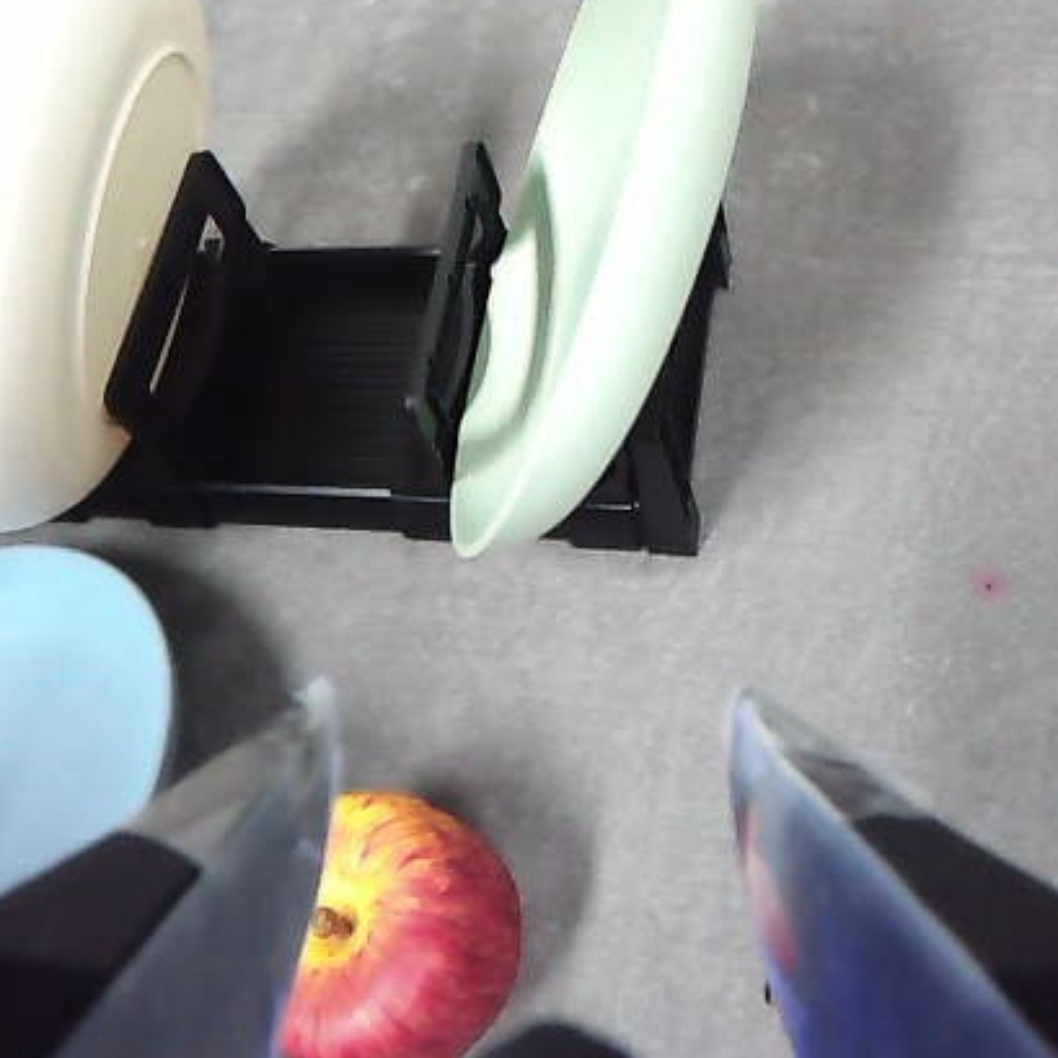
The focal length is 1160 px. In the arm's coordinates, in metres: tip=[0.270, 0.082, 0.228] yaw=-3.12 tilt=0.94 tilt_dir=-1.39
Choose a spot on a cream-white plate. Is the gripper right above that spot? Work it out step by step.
Cream-white plate: pixel (53, 221)
Spot straight below the gripper: (701, 1007)
Error right in the picture ≈ -0.135 m
Error up in the picture ≈ 0.161 m
Picture right, in the arm's axes = (cos(yaw), sin(yaw)) = (cos(-3.12), sin(-3.12)) = (-1.000, -0.022)
Picture up, in the arm's axes = (-sin(yaw), cos(yaw)) = (0.022, -1.000)
Move = error right × picture right + error up × picture up = -0.135 × (-1.000, -0.022) + 0.161 × (0.022, -1.000) = (0.139, -0.158) m
New position = tip + move = (0.270, 0.082) + (0.139, -0.158) = (0.409, -0.076) m
Length of the move = √(0.139² + (-0.158)²) = 0.210 m
Lined up (within 0.02 m)? 0.210 ≥ 0.02, so no
